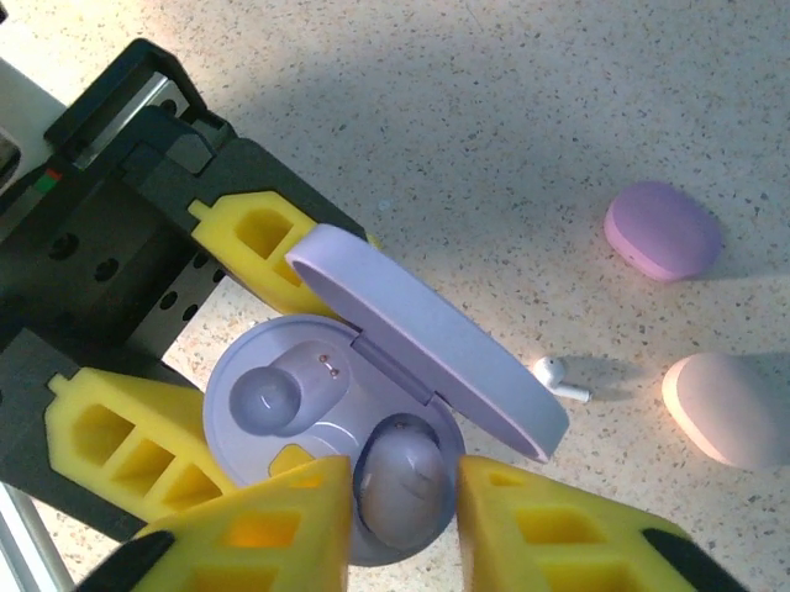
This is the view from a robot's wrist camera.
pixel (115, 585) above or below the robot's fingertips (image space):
below
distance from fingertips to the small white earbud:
18.6 centimeters
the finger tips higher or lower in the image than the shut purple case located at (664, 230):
lower
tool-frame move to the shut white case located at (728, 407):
right: 15.7 centimeters, then down: 7.5 centimeters, then forward: 11.5 centimeters
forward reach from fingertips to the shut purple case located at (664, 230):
17.4 centimeters
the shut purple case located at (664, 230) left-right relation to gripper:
right
